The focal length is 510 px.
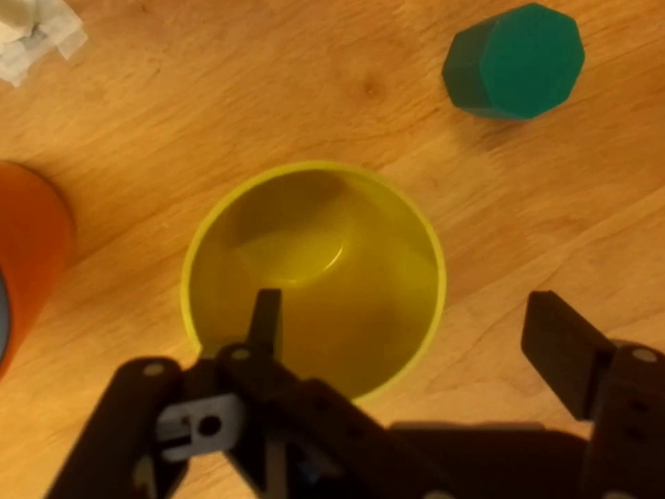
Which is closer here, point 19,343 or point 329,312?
point 19,343

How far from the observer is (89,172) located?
0.208 meters

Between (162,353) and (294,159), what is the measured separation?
11.0cm

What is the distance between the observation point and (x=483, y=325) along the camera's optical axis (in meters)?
0.258

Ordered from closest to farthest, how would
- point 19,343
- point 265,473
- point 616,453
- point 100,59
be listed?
point 616,453
point 265,473
point 19,343
point 100,59

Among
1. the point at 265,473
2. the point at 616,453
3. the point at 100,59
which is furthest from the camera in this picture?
the point at 100,59

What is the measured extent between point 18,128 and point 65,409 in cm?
13.1

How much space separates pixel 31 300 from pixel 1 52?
0.106 metres

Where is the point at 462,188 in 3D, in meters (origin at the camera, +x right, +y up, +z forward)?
(0.059, 0.028, 0.236)

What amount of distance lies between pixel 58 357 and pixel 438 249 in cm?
18.3

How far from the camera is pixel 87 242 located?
21.6 centimetres

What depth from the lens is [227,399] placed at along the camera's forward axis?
11.1 cm

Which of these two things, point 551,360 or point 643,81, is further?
point 643,81

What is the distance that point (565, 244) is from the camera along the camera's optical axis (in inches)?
9.94

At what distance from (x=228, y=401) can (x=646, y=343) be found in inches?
9.88

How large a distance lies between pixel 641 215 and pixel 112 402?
25.3cm

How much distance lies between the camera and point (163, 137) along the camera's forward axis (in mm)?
209

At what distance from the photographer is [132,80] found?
0.660 ft

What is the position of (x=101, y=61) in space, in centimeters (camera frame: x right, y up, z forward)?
(-9.2, 7.5, 19.7)

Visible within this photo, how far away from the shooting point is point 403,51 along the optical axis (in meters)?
0.215

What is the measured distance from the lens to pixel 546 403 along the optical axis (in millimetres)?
278

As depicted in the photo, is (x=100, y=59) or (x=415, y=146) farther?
(x=415, y=146)

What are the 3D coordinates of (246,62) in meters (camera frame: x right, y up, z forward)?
(-0.035, 0.077, 0.206)
